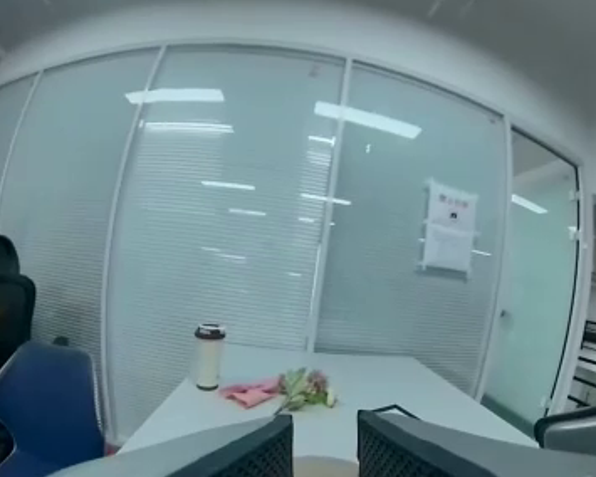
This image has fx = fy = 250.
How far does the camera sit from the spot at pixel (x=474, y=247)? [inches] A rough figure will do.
49 in

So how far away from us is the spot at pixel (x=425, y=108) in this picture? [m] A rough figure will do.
1.35 m

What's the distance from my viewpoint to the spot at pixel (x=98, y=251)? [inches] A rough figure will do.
46 in

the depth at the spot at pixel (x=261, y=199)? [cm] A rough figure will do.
123 cm

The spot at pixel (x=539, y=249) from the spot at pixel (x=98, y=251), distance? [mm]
2739 mm

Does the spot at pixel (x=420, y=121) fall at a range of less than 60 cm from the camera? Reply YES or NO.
NO

